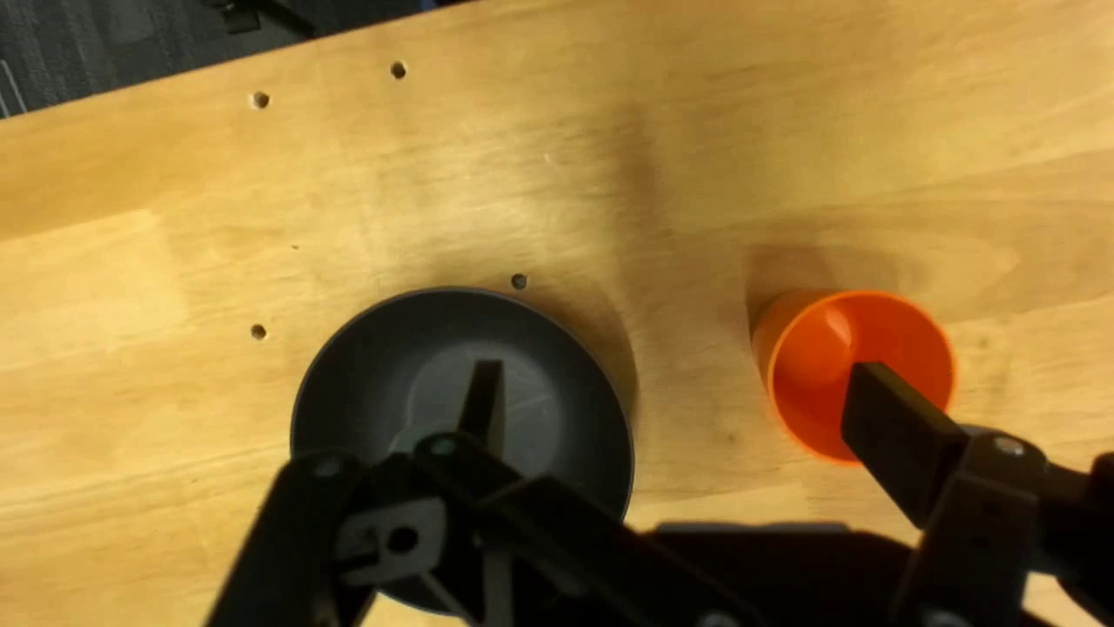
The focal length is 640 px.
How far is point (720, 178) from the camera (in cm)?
34.7
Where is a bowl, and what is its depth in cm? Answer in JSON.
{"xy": [574, 391], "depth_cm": 35.4}
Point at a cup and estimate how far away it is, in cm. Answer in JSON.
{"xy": [904, 340], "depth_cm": 30.4}
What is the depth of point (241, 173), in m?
0.370
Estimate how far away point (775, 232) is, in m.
0.349
